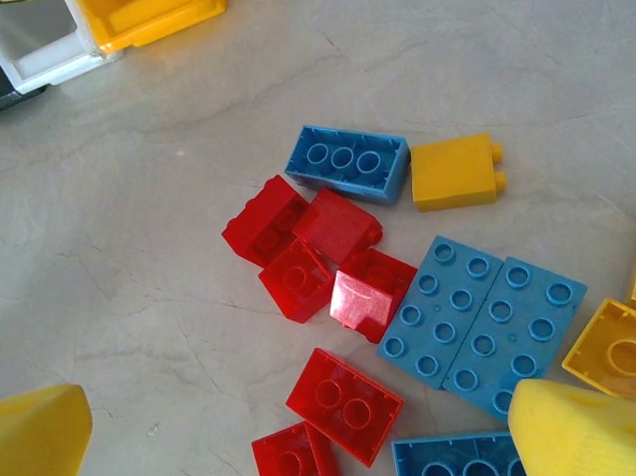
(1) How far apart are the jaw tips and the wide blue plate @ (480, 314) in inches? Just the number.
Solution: 4.6
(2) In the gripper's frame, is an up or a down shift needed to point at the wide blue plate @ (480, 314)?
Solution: down
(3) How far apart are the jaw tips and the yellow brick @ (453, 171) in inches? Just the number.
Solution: 6.2
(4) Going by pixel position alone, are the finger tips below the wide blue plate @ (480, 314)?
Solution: yes
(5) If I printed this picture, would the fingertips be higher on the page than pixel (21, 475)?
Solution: yes
